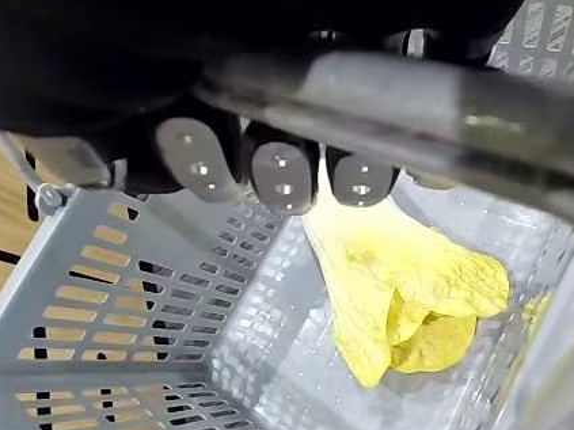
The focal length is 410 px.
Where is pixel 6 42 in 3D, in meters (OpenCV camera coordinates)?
(-0.035, -0.021, 0.051)

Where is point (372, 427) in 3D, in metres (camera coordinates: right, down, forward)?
(0.064, 0.159, 0.303)

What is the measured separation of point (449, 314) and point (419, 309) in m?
0.020

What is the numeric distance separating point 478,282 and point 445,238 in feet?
0.126

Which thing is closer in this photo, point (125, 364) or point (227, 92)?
point (227, 92)

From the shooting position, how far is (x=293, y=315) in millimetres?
361

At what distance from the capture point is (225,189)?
0.322ft

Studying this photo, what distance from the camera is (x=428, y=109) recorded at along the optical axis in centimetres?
5.1

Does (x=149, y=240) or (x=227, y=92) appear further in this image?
(x=149, y=240)

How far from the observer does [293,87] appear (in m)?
0.061

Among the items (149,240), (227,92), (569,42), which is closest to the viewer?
(227,92)

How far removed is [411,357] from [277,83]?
27.0 centimetres

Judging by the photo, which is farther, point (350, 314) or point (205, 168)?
point (350, 314)

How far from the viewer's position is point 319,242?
0.306 metres

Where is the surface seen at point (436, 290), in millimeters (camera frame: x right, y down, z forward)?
(107, 54, 290)

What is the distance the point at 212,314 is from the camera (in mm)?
368

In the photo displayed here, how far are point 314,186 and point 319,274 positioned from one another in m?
0.272

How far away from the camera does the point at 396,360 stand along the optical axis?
288 mm

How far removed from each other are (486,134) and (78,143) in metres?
0.070

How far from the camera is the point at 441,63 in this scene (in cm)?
5.4

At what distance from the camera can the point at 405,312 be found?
0.295m

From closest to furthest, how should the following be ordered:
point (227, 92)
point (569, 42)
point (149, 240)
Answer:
point (227, 92)
point (569, 42)
point (149, 240)

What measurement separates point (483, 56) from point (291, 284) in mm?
319
